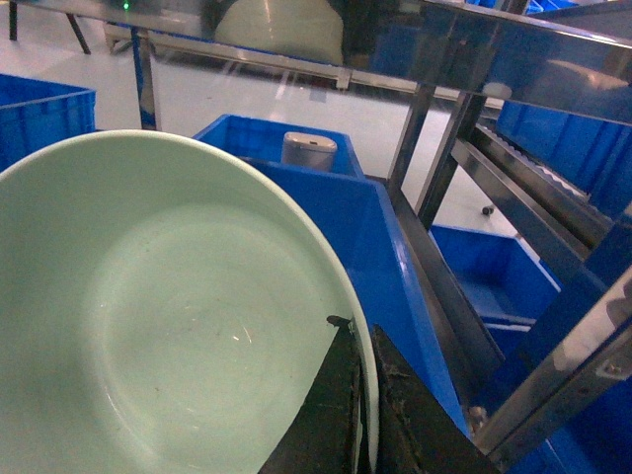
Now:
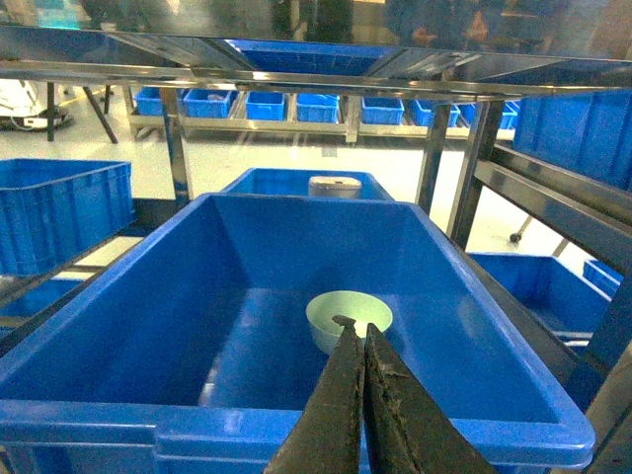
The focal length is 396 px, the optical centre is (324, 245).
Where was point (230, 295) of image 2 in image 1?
hidden
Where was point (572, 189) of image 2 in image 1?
[535, 188]
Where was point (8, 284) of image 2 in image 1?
out of view
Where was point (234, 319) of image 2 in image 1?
hidden
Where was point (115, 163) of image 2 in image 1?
[77, 89]
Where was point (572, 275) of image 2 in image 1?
[529, 259]
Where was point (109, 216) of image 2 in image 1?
hidden
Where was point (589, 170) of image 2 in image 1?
[560, 166]
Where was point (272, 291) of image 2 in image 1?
hidden
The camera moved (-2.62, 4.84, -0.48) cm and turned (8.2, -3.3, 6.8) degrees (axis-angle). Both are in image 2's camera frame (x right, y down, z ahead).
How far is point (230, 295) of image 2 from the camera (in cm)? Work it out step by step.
Match in image 1: hidden, so can't triangulate
Depth by eye ≈ 67.5 cm
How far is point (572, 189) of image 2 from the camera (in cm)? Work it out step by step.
Match in image 1: (535, 188)
Lens distortion: small
With the camera's turn undone = (535, 188) rotated by (-8.2, 3.3, -6.8) degrees = (557, 218)
Parallax in y = 218 − 189 = 29 px
Pixels from centre = 218 − 245 = -27 px
Depth = (focal length × move down − pixels from centre × move ahead) / parallax = (396 × 4.84 − (-27) × (-0.48)) / 29 = (1916.64 − 12.96) / 29 = 1903.68 / 29 = 65.6 cm
